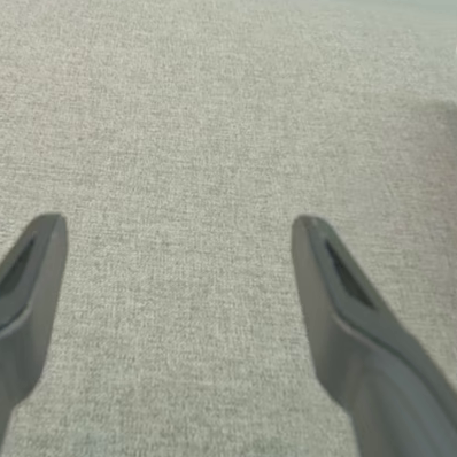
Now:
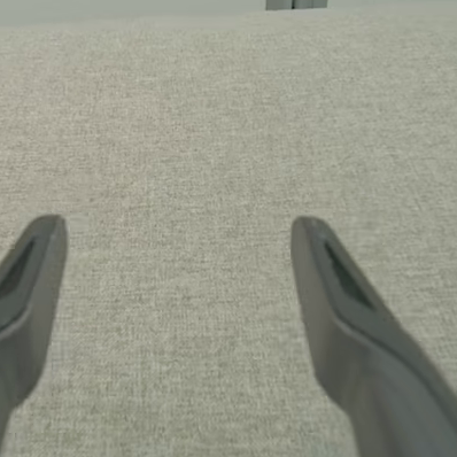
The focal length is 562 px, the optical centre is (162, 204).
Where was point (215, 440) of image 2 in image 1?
[180, 375]
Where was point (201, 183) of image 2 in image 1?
[189, 139]
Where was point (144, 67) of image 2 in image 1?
[141, 21]
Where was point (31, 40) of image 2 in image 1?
out of view
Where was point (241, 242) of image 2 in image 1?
[222, 200]
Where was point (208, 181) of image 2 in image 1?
[195, 139]
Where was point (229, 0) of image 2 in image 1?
out of view
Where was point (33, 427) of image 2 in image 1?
hidden
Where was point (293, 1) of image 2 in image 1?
out of view
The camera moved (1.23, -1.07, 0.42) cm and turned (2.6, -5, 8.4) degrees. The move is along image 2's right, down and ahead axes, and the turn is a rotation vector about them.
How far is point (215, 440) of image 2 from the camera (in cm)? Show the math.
In image 1: (180, 375)
Lens distortion: small
Corrected for the turn = (180, 375) rotated by (-2.6, 5, -8.4) degrees = (257, 397)
Shift in y = 397 - 440 = -43 px
Pixels from centre = 397 - 204 = 193 px
Depth = (focal length × move down - pixels from centre × move ahead) / shift = (562 × (-1.07) - 193 × 0.42) / (-43) = (-601.34 - 81.06) / (-43) = -682.4 / (-43) = 15.9 cm
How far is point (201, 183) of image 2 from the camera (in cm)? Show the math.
In image 1: (189, 139)
Lens distortion: small
Corrected for the turn = (189, 139) rotated by (-2.6, 5, -8.4) degrees = (230, 157)
Shift in x = 230 - 201 = 29 px
Pixels from centre = 230 - 162 = 68 px
Depth = (focal length × move right - pixels from centre × move ahead) / shift = (562 × 1.23 - 68 × 0.42) / 29 = (691.26 - 28.56) / 29 = 662.7 / 29 = 22.9 cm
